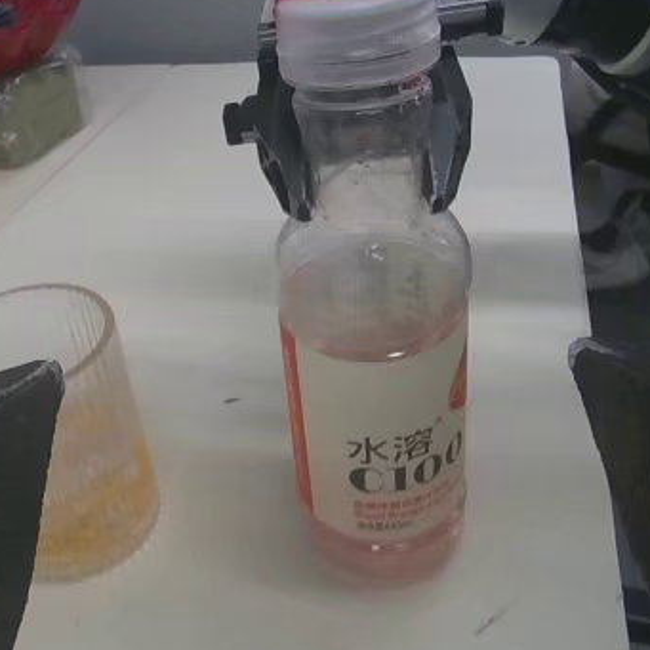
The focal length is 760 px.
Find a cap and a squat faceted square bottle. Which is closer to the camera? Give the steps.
Cap: at (357, 29), depth: about 17.6 cm
Squat faceted square bottle: at (374, 277), depth: about 20.6 cm
Depths: 17.6 < 20.6
Closer to the camera: cap
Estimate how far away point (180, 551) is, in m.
0.292
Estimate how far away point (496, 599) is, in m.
0.254
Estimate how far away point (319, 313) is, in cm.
21.2
